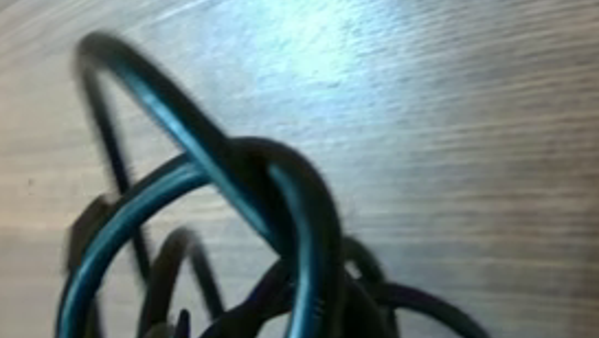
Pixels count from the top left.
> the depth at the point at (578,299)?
approx. 8.7 inches
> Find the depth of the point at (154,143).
approx. 13.1 inches
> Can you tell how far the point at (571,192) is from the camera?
approx. 8.5 inches
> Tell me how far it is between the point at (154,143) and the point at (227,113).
approx. 2.0 inches
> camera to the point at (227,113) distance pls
approx. 11.8 inches
